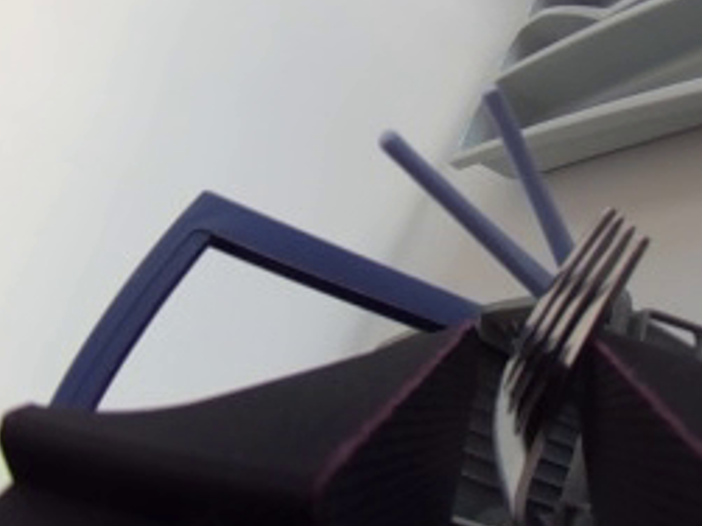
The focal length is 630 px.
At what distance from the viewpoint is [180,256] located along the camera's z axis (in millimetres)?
163

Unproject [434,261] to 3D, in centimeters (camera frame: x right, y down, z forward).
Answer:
(8.1, -0.1, 61.3)

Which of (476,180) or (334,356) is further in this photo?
(334,356)

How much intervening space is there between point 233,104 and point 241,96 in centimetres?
1.5

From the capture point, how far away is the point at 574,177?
428 mm

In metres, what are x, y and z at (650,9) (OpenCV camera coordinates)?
(0.179, -0.155, 0.334)

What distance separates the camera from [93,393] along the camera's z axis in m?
0.15

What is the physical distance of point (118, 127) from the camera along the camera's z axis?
2.229 ft

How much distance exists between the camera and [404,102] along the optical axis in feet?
2.55

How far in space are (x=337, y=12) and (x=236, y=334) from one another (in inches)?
16.15

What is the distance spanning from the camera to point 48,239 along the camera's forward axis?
650 mm

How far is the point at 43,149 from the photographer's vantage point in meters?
0.65

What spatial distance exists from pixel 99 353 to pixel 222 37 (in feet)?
2.11

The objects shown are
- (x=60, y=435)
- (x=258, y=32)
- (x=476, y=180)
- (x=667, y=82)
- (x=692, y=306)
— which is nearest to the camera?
(x=60, y=435)

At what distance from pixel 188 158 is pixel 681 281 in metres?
0.56

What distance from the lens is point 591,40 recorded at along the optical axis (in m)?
0.39

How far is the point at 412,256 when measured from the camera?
68.4 cm

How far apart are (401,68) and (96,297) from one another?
1.525 feet

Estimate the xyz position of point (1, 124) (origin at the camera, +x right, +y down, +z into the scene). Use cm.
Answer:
(-40.9, -13.5, 63.7)

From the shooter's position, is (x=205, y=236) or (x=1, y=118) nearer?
(x=205, y=236)

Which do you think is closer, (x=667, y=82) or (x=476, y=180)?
(x=667, y=82)

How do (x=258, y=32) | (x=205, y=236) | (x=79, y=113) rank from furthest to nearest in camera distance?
(x=258, y=32) > (x=79, y=113) > (x=205, y=236)

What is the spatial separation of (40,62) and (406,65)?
0.46m
